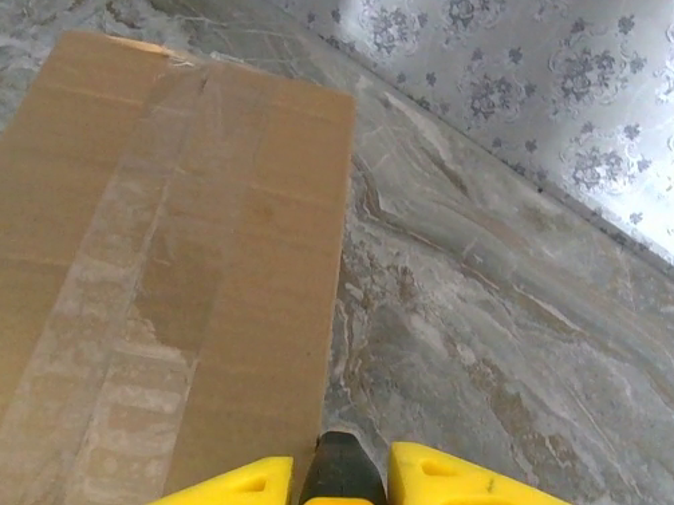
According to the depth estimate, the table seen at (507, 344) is 39 centimetres from the camera.
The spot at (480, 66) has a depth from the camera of 48 centimetres.
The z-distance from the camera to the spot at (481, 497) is 7 centimetres.
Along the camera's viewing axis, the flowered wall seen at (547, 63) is 44 centimetres out.
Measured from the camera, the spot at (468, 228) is 45 centimetres away.
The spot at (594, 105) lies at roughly 44 centimetres from the camera.
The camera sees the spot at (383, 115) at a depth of 50 centimetres.
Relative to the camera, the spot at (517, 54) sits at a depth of 45 centimetres.
